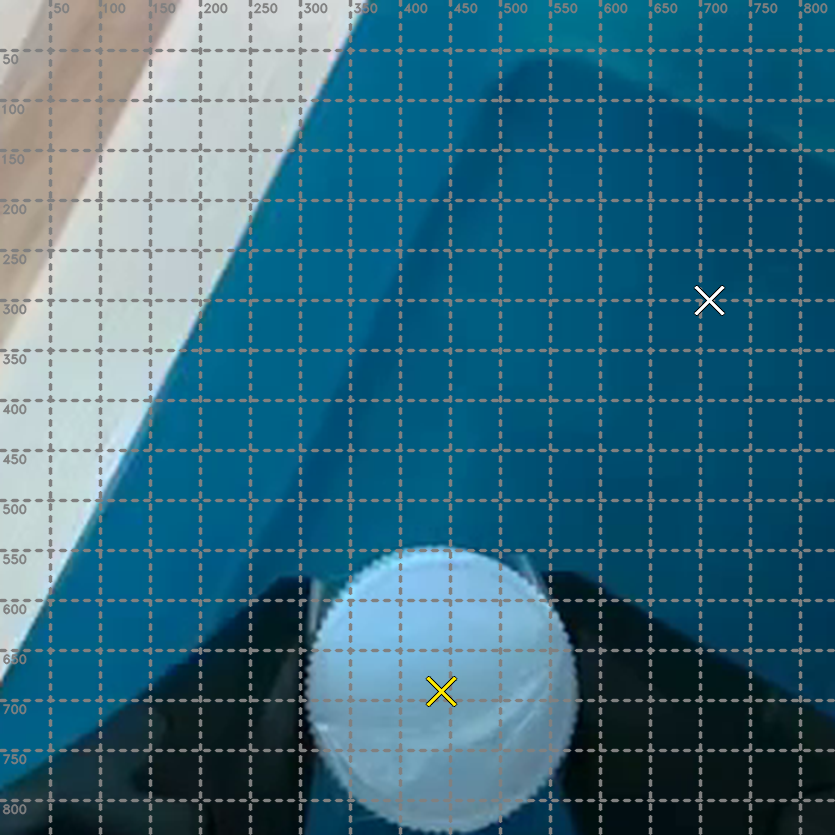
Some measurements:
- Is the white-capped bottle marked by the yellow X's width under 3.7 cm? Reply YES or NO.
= YES
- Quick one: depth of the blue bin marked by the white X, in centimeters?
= 18.3
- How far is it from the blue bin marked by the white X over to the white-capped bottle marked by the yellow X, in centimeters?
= 12.6
